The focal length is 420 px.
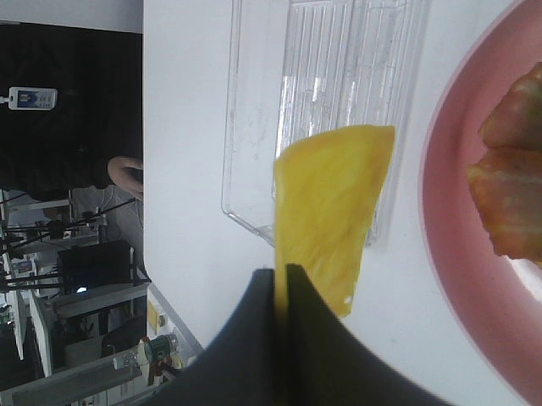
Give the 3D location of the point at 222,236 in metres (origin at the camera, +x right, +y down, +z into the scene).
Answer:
(-0.055, 0.056, 0.484)

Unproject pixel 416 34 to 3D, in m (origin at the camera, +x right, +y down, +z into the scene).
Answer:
(0.087, -0.092, 0.256)

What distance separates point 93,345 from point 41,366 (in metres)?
0.294

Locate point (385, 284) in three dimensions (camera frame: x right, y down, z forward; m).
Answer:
(0.080, 0.067, 0.295)

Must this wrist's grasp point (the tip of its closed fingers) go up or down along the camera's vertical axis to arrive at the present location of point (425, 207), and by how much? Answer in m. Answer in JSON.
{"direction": "up", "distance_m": 0.021}

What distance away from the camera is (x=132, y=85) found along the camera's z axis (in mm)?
1069

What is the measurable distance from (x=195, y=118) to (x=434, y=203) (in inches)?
13.63

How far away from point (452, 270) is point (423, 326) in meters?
0.068

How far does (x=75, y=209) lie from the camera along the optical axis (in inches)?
181.06

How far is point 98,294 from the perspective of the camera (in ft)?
9.376

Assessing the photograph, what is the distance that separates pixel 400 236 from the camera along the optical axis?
280 millimetres

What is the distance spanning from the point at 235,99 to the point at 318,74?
12.2 cm

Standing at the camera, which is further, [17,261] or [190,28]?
[17,261]

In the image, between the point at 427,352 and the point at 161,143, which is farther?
the point at 161,143

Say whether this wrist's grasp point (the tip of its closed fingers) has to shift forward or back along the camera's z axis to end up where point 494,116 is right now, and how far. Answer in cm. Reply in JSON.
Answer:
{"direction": "forward", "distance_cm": 7.0}

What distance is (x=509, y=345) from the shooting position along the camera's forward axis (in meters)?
0.210

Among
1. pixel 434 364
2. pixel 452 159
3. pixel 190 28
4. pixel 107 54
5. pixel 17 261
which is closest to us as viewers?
pixel 452 159

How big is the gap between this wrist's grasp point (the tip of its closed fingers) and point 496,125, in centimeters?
13.5

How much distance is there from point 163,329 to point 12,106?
2.453ft

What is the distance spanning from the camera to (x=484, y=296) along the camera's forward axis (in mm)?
221

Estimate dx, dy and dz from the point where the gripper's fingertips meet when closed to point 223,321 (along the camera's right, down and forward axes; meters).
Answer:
(-0.057, 0.128, 0.384)

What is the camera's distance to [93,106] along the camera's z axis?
44.60 inches

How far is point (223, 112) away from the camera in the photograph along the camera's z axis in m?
0.452

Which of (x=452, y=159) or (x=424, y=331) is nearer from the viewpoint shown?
(x=452, y=159)

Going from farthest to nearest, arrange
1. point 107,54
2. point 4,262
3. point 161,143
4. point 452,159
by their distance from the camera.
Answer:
1. point 4,262
2. point 107,54
3. point 161,143
4. point 452,159

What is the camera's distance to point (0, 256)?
10.271ft

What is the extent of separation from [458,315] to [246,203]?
0.812ft
